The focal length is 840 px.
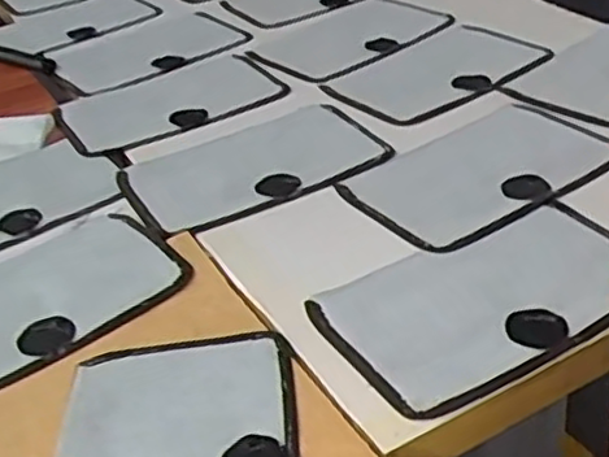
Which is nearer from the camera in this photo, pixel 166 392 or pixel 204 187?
pixel 166 392

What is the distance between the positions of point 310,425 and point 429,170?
294 mm

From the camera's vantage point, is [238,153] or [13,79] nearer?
[238,153]

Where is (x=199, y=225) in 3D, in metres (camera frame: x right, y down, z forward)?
(-0.083, -0.003, 0.669)

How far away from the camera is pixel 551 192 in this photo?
0.65 meters

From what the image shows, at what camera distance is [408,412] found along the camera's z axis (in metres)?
0.48

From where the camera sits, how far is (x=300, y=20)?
1020mm

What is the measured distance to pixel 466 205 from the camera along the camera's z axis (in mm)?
650

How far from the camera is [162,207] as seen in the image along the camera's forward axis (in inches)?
27.26

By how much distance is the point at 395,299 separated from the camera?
0.57 meters

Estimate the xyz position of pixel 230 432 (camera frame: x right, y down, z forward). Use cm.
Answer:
(-4.2, 11.8, 48.5)

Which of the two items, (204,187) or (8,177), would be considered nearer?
(204,187)

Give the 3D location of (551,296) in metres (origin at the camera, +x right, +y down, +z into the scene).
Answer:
(0.164, 0.045, 0.552)

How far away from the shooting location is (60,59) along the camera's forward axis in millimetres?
1001

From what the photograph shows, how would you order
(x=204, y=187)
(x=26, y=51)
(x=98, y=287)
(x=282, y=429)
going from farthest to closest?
1. (x=26, y=51)
2. (x=204, y=187)
3. (x=98, y=287)
4. (x=282, y=429)

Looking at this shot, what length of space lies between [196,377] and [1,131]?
1.401 ft

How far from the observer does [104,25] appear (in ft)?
3.46

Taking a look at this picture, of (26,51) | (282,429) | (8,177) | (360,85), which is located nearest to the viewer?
(282,429)

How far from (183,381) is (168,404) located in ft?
0.07

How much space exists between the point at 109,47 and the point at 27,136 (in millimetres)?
230

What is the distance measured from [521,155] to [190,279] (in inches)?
11.45

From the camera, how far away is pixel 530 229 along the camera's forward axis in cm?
61.7

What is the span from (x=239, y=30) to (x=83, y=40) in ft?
0.61
